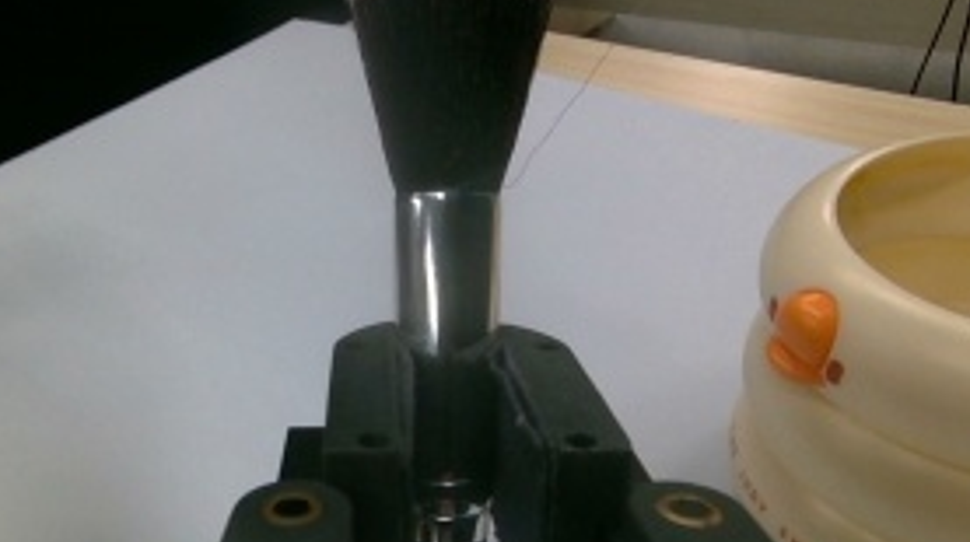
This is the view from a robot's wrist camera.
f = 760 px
1. Relative to the photo, should the cream holder at (926, 421) be pushed down or up so it arrives at the orange duck-shaped badge?
A: up
B: down
A: up
2. Select right or left: which way should the orange duck-shaped badge move to be centred horizontally in this photo?
A: left
B: right
A: left
